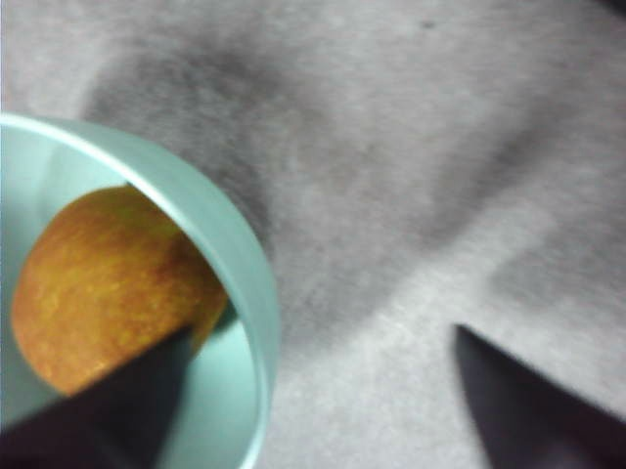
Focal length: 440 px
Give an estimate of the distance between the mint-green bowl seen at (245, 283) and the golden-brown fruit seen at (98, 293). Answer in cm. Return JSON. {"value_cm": 3.8}
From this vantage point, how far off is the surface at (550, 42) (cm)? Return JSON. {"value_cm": 11.2}
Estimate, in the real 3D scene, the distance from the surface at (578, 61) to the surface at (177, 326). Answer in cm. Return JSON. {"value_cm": 12.3}
